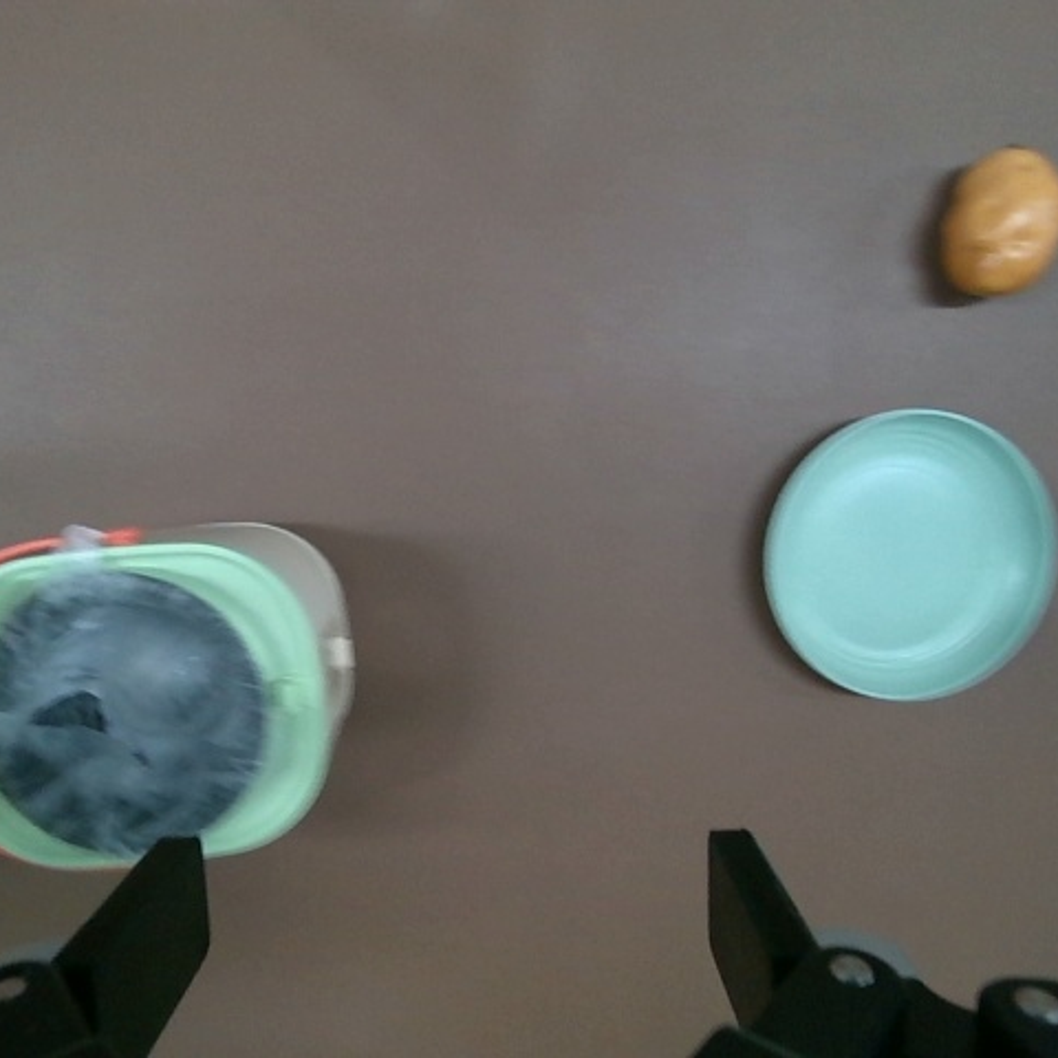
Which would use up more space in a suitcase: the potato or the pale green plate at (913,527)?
the pale green plate

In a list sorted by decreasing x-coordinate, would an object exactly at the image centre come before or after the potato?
after

